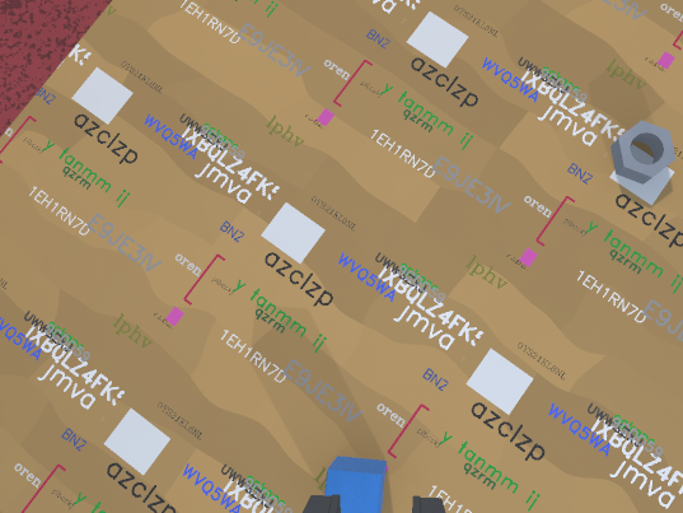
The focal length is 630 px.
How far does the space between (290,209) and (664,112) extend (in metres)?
0.25

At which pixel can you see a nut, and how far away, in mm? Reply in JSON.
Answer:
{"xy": [655, 143], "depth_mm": 379}

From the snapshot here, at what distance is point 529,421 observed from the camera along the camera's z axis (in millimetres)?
375

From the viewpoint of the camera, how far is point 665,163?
0.37 m

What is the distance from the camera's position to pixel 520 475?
1.217 feet

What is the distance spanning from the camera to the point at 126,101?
43.8 centimetres

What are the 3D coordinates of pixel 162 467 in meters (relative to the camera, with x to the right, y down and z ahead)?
(-0.109, 0.130, 0.400)

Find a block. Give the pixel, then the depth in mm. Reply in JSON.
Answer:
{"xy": [358, 493], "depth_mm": 341}

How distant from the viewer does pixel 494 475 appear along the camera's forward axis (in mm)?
373

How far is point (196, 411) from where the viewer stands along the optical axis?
40.2cm

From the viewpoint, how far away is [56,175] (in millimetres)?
437

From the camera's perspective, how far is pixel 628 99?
15.54 inches

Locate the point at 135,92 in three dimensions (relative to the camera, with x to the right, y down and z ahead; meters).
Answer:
(-0.136, -0.110, 0.438)
